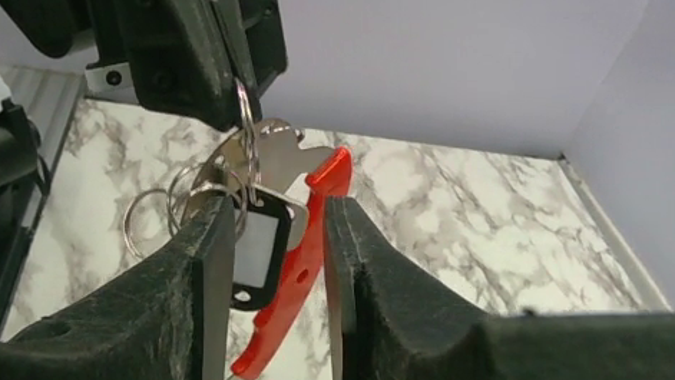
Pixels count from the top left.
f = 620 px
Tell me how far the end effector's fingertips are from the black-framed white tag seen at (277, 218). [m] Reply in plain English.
Straight-line range from the fingertips to the black-framed white tag seen at (277, 218): 0.035 m.
